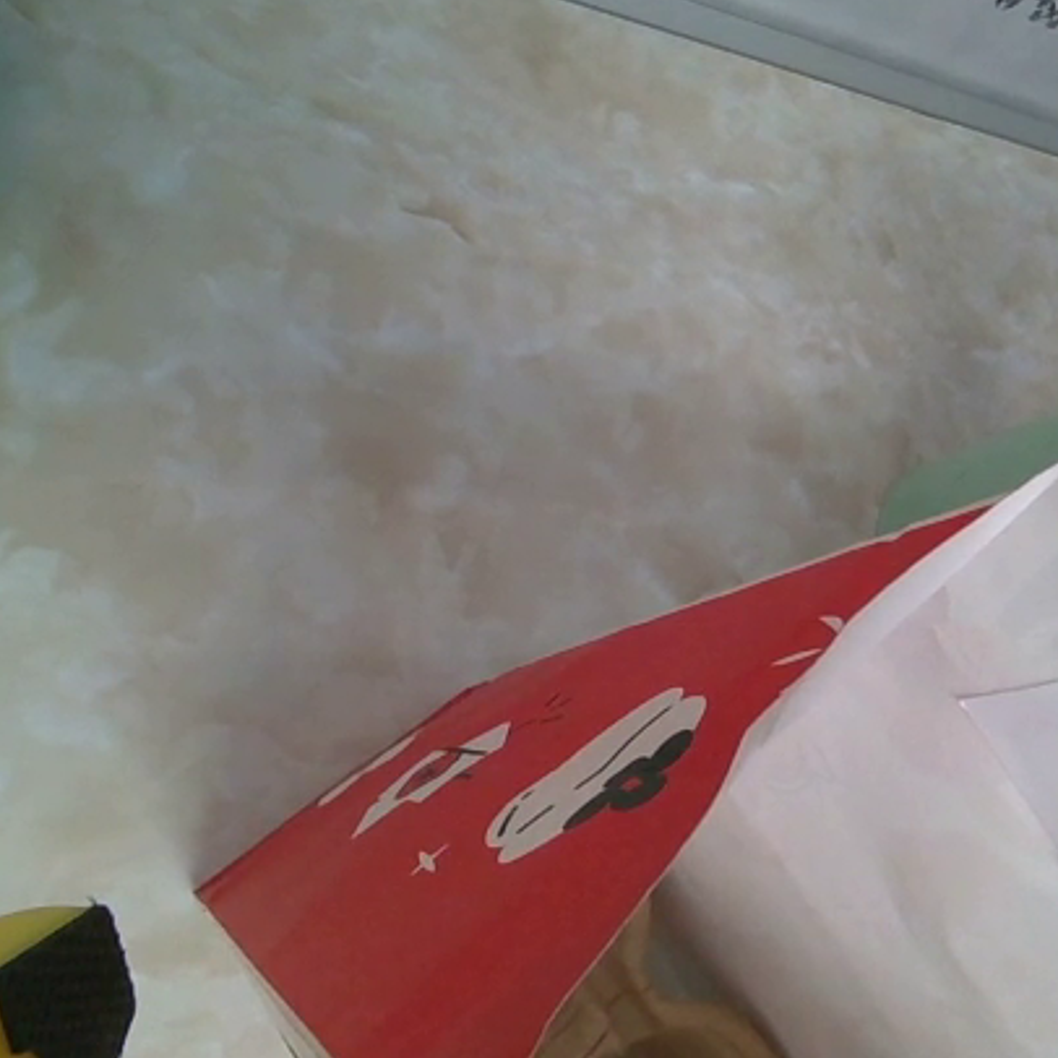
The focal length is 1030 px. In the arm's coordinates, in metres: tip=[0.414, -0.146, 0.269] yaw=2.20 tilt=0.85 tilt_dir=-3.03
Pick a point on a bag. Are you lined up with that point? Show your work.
Bag: at (535, 845)
Spot straight below the gripper: (513, 945)
Gap right in the image ~ 0.013 m
Gap up in the image ~ 0.011 m
Image right, in the arm's axes = (cos(yaw), sin(yaw)) = (cos(2.20), sin(2.20)) = (-0.589, 0.808)
Image up, in the arm's axes = (-sin(yaw), cos(yaw)) = (-0.808, -0.589)
Move = gap right * image right + gap up * image up = 0.013 * (-0.589, 0.808) + 0.011 * (-0.808, -0.589) = (-0.017, 0.004) m
Goal = tip + move = (0.414, -0.146) + (-0.017, 0.004) = (0.397, -0.142) m
Distance to move = sqrt((-0.017)**2 + 0.004**2) = 0.017 m
Lined up (within 0.02 m)? 0.017 < 0.02, so yes
